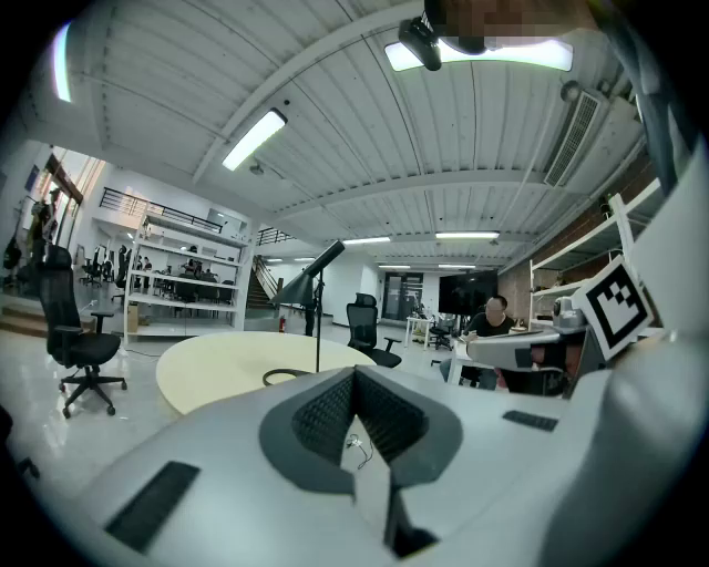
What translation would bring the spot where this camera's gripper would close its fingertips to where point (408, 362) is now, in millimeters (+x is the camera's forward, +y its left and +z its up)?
(3014, -1079, -1546)

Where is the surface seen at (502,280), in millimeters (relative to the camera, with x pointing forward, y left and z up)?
(4729, -5131, 96)

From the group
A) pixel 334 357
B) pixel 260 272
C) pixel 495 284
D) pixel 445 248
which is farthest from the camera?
pixel 260 272

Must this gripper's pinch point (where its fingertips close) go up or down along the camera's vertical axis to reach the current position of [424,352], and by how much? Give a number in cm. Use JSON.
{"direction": "down", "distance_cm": 167.8}

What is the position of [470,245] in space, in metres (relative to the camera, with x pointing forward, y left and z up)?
(4.279, -3.377, 1.115)

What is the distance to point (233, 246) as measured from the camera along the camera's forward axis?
3089mm

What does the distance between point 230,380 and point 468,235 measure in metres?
4.024

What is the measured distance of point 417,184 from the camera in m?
2.177

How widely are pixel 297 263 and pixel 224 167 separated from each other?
4.521m

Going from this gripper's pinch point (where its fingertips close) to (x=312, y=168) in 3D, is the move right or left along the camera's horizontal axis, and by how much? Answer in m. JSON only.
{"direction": "left", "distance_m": 0.645}

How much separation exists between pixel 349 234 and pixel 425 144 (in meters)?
3.427

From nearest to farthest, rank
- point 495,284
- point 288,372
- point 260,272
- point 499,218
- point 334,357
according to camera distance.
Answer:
point 288,372 < point 334,357 < point 495,284 < point 499,218 < point 260,272

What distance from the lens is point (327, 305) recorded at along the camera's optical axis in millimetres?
5884

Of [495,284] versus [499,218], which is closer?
[495,284]

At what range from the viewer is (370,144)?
1741 mm

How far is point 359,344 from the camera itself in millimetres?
1746

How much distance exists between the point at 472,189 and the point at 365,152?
5.918ft

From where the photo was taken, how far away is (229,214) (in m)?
6.419

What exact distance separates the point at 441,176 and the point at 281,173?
8.065ft

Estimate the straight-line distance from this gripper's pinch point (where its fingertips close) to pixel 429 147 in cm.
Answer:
247.9

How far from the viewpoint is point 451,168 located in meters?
1.896

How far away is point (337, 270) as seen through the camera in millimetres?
5768

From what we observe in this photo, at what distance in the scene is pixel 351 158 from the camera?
202.4 centimetres

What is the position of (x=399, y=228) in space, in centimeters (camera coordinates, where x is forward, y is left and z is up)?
(410.5, -115.2, 140.2)

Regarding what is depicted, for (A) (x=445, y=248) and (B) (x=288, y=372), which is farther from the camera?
(A) (x=445, y=248)

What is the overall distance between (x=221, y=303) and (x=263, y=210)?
2.355 meters

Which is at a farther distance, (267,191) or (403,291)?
(403,291)
